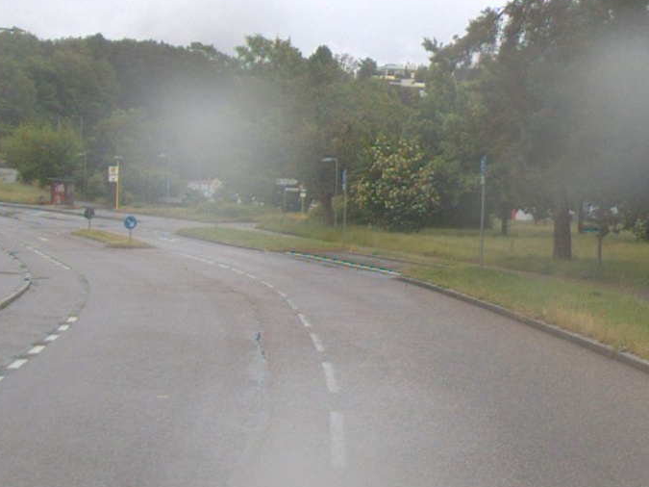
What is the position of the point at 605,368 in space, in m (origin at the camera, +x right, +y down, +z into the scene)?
(2.99, 1.27, 16.38)

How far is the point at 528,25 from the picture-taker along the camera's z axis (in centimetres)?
4949

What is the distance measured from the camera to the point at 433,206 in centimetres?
7840

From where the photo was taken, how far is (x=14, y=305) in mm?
30653

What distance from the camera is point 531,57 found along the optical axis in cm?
4866

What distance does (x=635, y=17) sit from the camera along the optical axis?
41036 millimetres

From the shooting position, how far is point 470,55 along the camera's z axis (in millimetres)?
50398

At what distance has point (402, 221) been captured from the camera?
77949 mm

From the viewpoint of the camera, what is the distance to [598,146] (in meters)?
36.7

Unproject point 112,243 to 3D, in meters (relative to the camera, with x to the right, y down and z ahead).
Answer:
(-9.76, 0.01, 73.83)

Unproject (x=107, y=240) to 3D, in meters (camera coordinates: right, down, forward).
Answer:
(-10.48, -0.16, 77.24)

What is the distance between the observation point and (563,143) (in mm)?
44171
